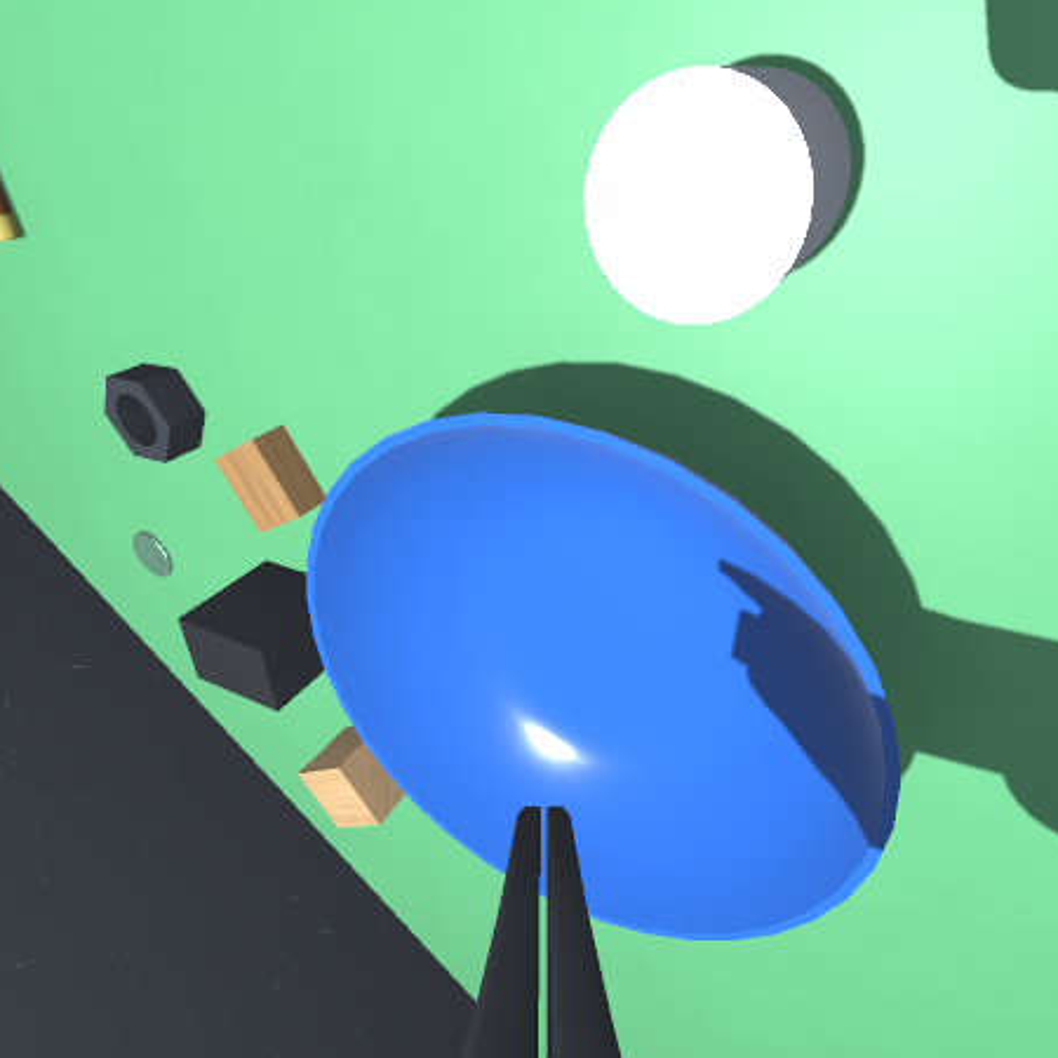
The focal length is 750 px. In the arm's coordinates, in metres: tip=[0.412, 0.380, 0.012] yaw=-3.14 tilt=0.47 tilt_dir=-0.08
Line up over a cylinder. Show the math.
Cylinder: pixel (715, 189)
Going straight down, the gripper lands at: (713, 539)
Gap right in the picture ≈ -0.003 m
Gap up in the picture ≈ 0.088 m
Picture right, in the arm's axes = (cos(yaw), sin(yaw)) = (cos(-3.14), sin(-3.14)) = (-1.000, -0.002)
Picture up, in the arm's axes = (-sin(yaw), cos(yaw)) = (0.002, -1.000)
Move = gap right × picture right + gap up × picture up = -0.003 × (-1.000, -0.002) + 0.088 × (0.002, -1.000) = (0.003, -0.088) m
Goal = tip + move = (0.412, 0.380) + (0.003, -0.088) = (0.415, 0.292) m
Length of the move = √(0.003² + (-0.088)²) = 0.088 m
Already lined up (within 0.02 m)? 0.088 ≥ 0.02, so no
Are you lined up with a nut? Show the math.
Nut: pixel (165, 405)
Going straight down, the gripper lands at: (713, 539)
Gap right in the picture ≈ -0.207 m
Gap up in the picture ≈ 0.000 m
Picture right, in the arm's axes = (cos(yaw), sin(yaw)) = (cos(-3.14), sin(-3.14)) = (-1.000, -0.002)
Picture up, in the arm's axes = (-sin(yaw), cos(yaw)) = (0.002, -1.000)
Move = gap right × picture right + gap up × picture up = -0.207 × (-1.000, -0.002) + 0.000 × (0.002, -1.000) = (0.207, 0.000) m
Goal = tip + move = (0.412, 0.380) + (0.207, 0.000) = (0.619, 0.380) m
Length of the move = √(0.207² + 0.000²) = 0.207 m
Lined up (within 0.02 m)? 0.207 ≥ 0.02, so no
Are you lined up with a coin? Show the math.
Coin: pixel (151, 553)
Going straight down, the gripper lands at: (713, 539)
Gap right in the picture ≈ -0.265 m
Gap up in the picture ≈ -0.089 m
Picture right, in the arm's axes = (cos(yaw), sin(yaw)) = (cos(-3.14), sin(-3.14)) = (-1.000, -0.002)
Picture up, in the arm's axes = (-sin(yaw), cos(yaw)) = (0.002, -1.000)
Move = gap right × picture right + gap up × picture up = -0.265 × (-1.000, -0.002) + (-0.089) × (0.002, -1.000) = (0.265, 0.090) m
Goal = tip + move = (0.412, 0.380) + (0.265, 0.090) = (0.677, 0.470) m
Length of the move = √(0.265² + 0.090²) = 0.280 m
Lined up (within 0.02 m)? 0.280 ≥ 0.02, so no
